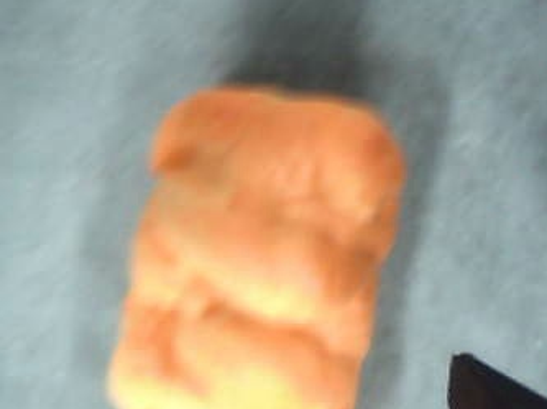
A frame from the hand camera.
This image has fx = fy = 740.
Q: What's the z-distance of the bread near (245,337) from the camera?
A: 16 centimetres.
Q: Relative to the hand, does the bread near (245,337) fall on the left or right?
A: Right.
